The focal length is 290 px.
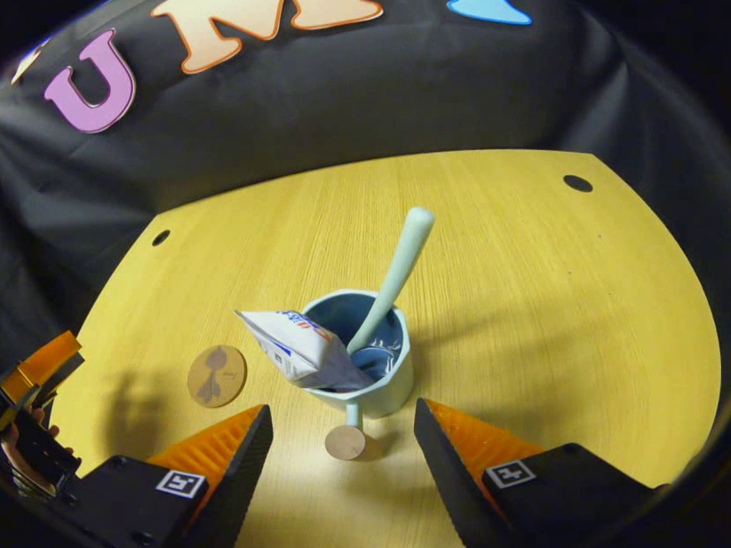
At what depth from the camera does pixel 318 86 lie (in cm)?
36.7

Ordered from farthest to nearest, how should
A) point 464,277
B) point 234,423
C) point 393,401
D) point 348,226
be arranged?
point 348,226 > point 464,277 > point 393,401 > point 234,423

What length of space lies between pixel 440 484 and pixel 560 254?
28.3cm

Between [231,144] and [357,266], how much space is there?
381 millimetres

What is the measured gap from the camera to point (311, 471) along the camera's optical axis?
16.4cm

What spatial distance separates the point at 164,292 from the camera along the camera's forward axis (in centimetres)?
34.2

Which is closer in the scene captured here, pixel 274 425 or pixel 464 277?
pixel 274 425

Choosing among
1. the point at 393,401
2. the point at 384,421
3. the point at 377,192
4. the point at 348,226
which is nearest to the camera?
the point at 393,401

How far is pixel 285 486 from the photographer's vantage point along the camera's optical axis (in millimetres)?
155

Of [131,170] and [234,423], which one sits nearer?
[234,423]

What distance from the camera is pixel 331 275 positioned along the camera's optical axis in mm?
303

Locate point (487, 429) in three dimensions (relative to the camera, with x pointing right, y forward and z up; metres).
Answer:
(0.057, 0.101, -0.078)

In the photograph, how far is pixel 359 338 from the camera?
16.8 centimetres

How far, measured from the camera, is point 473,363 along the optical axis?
0.673 ft

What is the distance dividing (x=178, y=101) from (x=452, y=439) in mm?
625

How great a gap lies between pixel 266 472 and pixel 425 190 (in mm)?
421

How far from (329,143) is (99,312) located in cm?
56.7

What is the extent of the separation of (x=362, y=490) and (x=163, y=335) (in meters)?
0.306

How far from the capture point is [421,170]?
16.86 inches

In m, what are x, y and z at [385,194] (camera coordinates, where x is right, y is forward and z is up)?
(0.030, 0.395, 0.129)

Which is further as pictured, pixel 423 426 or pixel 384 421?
pixel 384 421

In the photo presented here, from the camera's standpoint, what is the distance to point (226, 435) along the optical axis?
93 millimetres

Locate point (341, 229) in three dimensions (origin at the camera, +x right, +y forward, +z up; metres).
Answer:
(-0.030, 0.356, 0.064)
